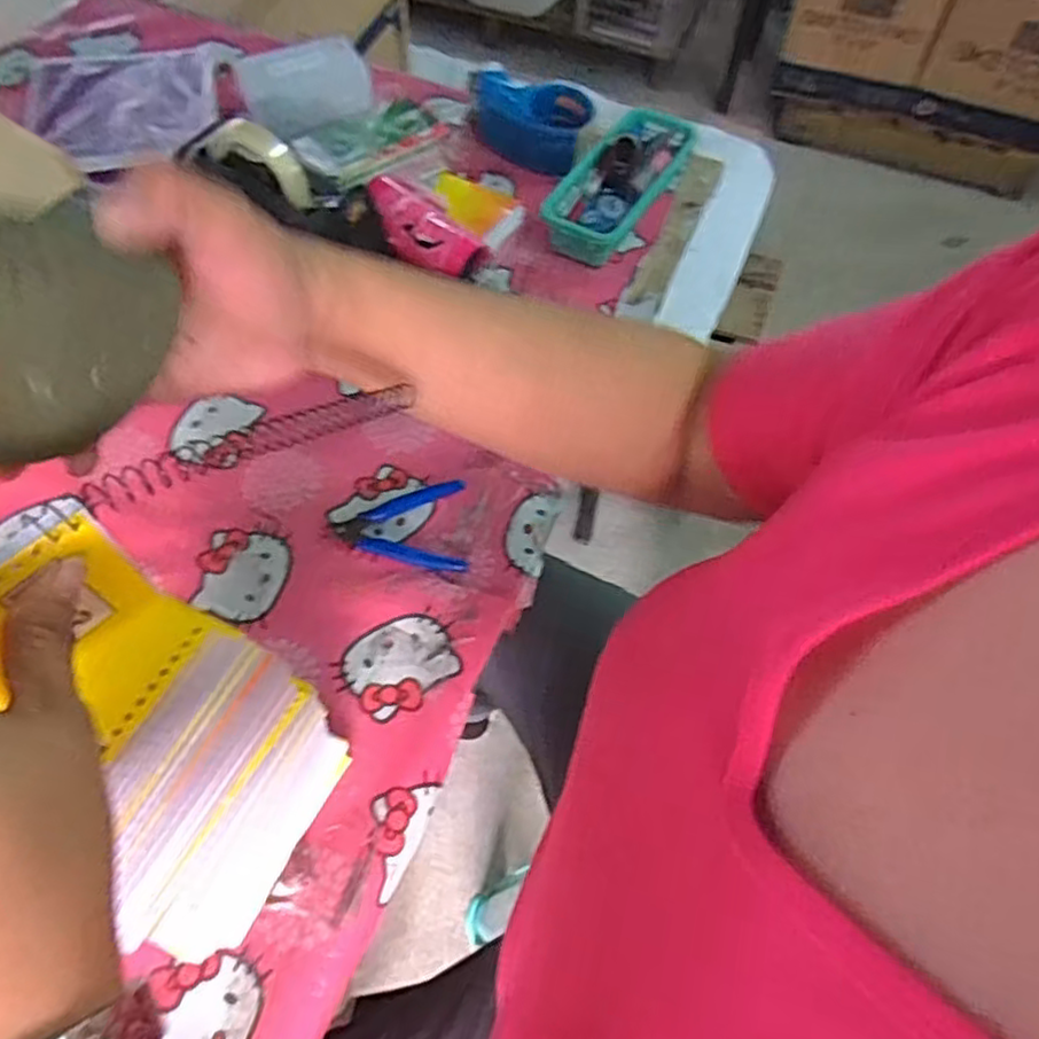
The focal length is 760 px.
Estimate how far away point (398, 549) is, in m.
0.626
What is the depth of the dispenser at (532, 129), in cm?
87.7
